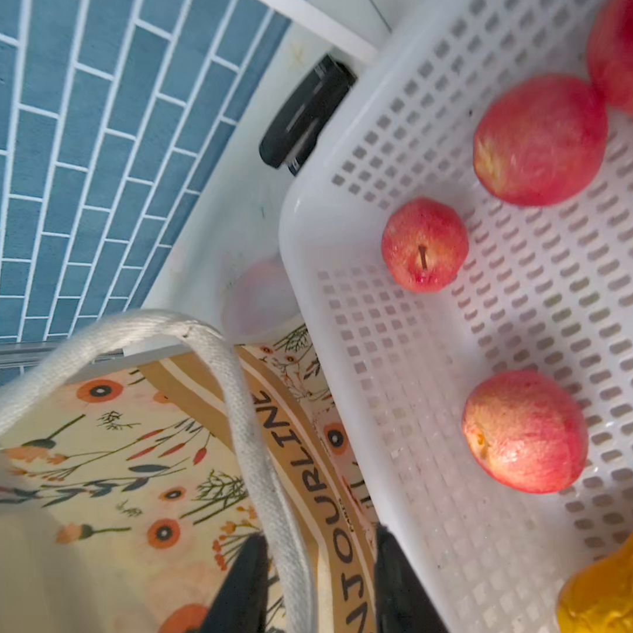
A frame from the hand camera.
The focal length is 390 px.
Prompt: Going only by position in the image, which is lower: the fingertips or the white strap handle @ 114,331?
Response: The fingertips

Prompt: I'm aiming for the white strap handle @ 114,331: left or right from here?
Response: Left

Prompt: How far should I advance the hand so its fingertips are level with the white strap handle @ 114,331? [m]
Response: About 0.10 m

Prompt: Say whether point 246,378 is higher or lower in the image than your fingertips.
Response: Higher

